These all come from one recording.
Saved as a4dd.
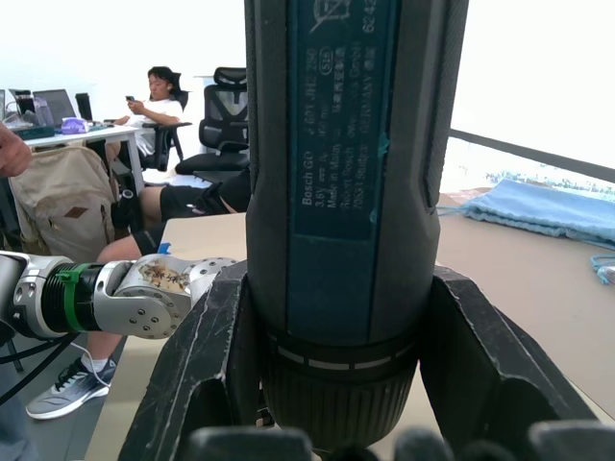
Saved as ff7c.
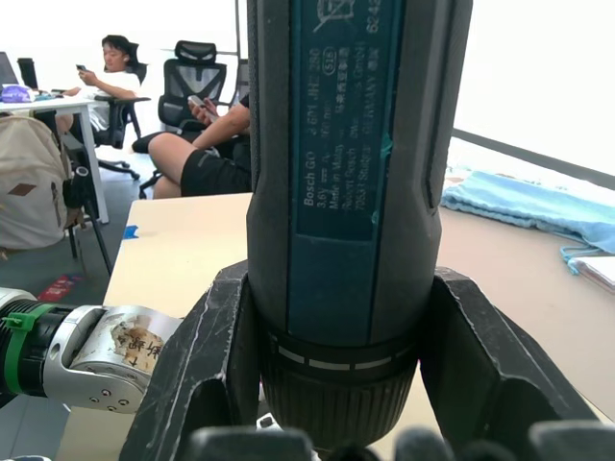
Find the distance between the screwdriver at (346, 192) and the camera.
60 millimeters

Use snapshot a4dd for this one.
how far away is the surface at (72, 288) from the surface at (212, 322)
278 millimeters

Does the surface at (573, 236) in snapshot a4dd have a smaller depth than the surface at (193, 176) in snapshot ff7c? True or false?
true

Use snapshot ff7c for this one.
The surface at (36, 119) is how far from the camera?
1099 millimeters

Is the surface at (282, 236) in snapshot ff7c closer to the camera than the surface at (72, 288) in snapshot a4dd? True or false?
true

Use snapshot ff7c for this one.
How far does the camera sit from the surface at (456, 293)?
70 millimeters

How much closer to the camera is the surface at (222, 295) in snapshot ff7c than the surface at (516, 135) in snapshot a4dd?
952 millimeters

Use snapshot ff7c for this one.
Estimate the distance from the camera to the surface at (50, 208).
1145 millimeters

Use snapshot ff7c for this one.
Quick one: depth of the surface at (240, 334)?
65 millimeters

